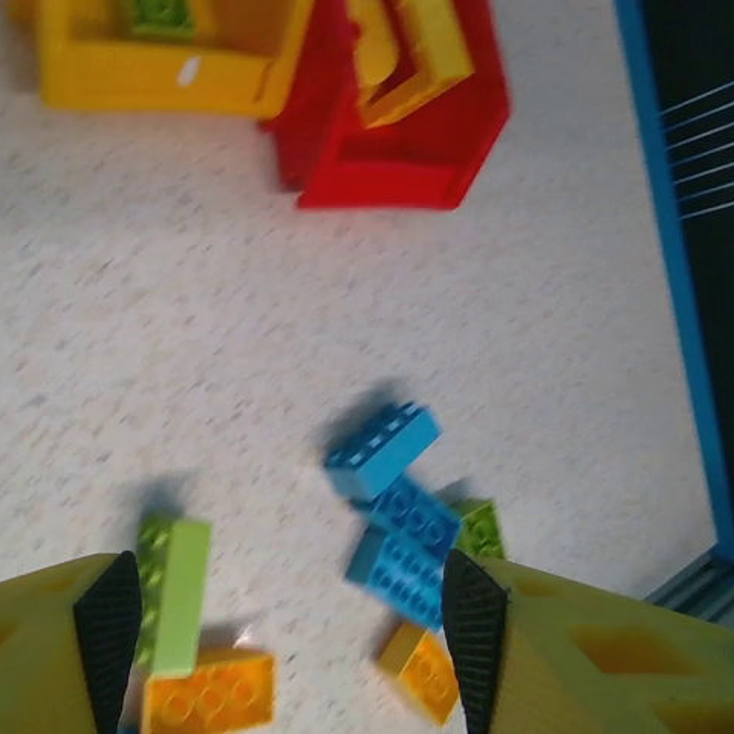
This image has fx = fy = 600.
required lateral move for the green lego at (164,26) = left
camera range to the green brick at (173,546) (centimeters) = 25.1
required vertical TCP shift to the yellow-orange bin at (234,64), wrist frame (centimeters) = 7.3 up
the green lego at (164,26) approach depth from the gripper tips (centimeters) = 25.1
the green brick at (173,546) left-right relation to gripper = left
